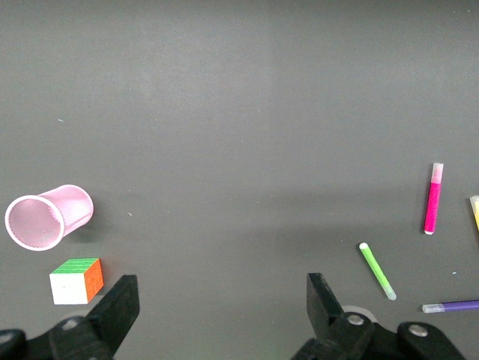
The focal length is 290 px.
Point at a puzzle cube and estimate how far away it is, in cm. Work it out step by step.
Location: (77, 280)
Opposite edges: (75, 258), (77, 303)
Size in the image = √((77 − 75)² + (303 − 258)²) = 45 px
True size ≈ 8.3 cm
Depth = focal length × true size / size in the image = 290 × 8.3 / 45 = 53.5 cm
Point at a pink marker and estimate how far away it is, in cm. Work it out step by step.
Location: (435, 190)
Opposite edges: (428, 234), (439, 163)
Size in the image = √((439 − 428)² + (234 − 163)²) = 72 px
True size ≈ 13.1 cm
Depth = focal length × true size / size in the image = 290 × 13.1 / 72 = 52.8 cm
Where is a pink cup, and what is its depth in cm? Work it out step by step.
Location: (39, 220)
Opposite edges: (43, 193), (57, 243)
Size in the image = √((57 − 43)² + (243 − 193)²) = 52 px
True size ≈ 8.4 cm
Depth = focal length × true size / size in the image = 290 × 8.4 / 52 = 46.8 cm
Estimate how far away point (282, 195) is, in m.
0.53
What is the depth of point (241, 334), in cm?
58.8
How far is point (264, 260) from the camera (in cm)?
55.5
